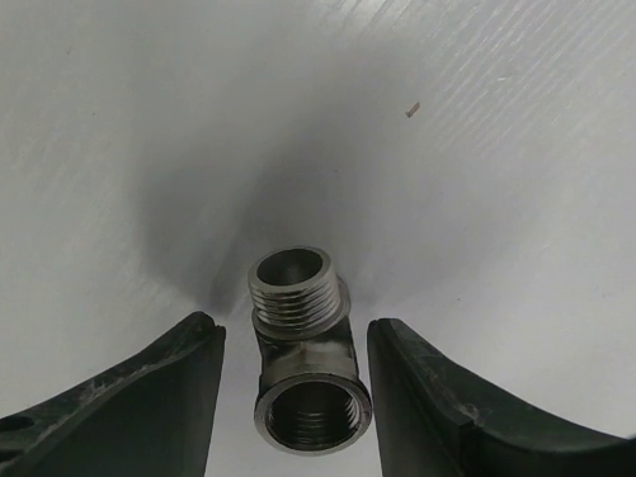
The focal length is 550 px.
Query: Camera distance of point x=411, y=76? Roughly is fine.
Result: about 13 cm
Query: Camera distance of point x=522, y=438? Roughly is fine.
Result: about 7 cm
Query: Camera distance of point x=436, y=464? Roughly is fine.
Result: about 8 cm
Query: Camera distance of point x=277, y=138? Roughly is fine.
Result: about 13 cm
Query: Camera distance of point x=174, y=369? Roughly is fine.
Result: about 10 cm
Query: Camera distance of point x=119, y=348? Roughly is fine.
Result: about 15 cm
